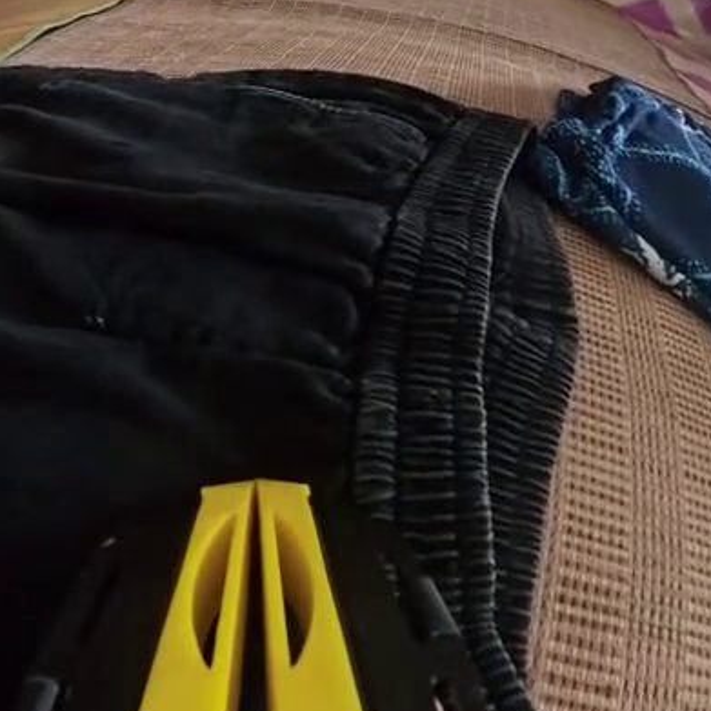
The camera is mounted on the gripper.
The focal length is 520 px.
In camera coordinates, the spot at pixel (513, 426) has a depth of 25.9 centimeters.
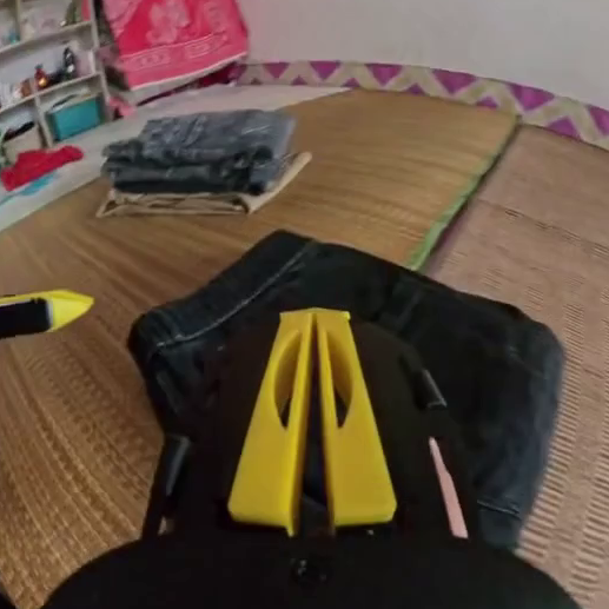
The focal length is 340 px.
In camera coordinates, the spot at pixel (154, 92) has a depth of 204.5 centimeters.
